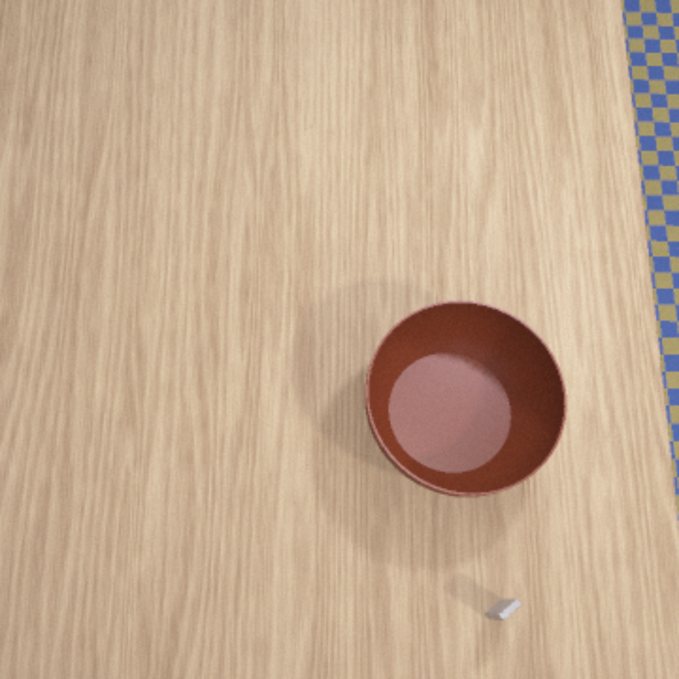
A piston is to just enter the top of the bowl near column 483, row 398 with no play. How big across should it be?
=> about 17.2 cm
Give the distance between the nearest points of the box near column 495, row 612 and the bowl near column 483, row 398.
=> about 8.9 cm
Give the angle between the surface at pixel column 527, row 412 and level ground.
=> about 54 deg
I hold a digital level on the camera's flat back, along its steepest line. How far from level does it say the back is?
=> about 17 deg
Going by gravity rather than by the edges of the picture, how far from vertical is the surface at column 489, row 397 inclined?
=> about 90 deg
